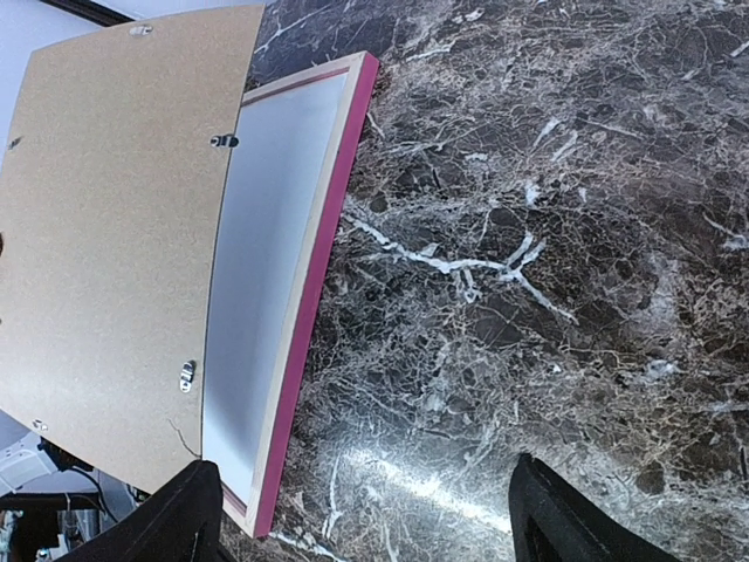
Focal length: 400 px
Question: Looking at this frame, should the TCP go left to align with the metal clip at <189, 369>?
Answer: yes

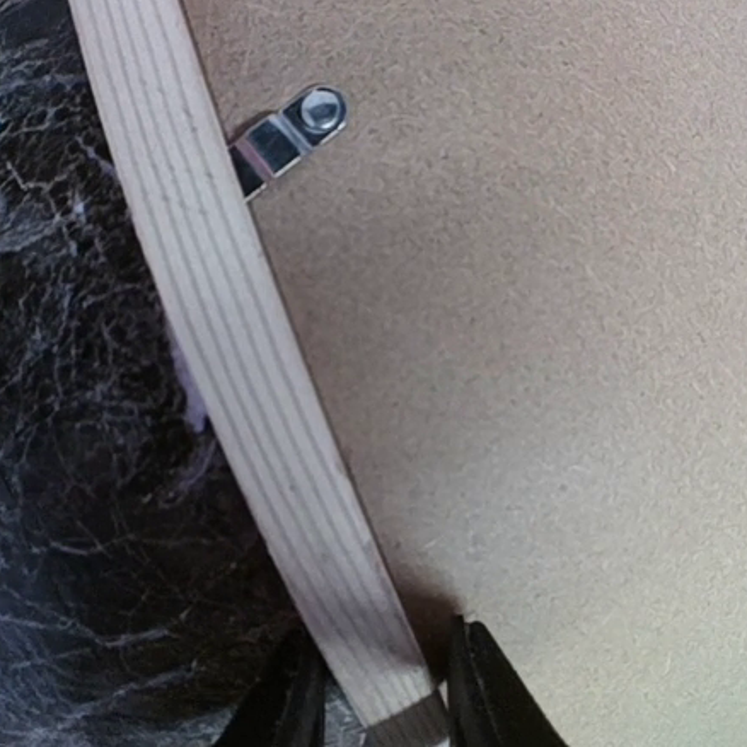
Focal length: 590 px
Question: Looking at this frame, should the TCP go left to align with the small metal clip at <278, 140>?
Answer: yes

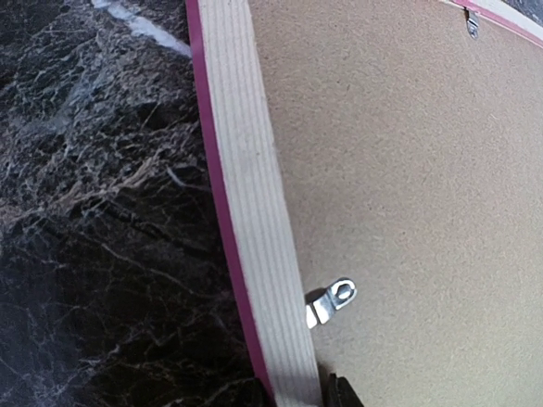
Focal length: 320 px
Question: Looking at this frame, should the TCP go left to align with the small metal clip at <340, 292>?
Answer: no

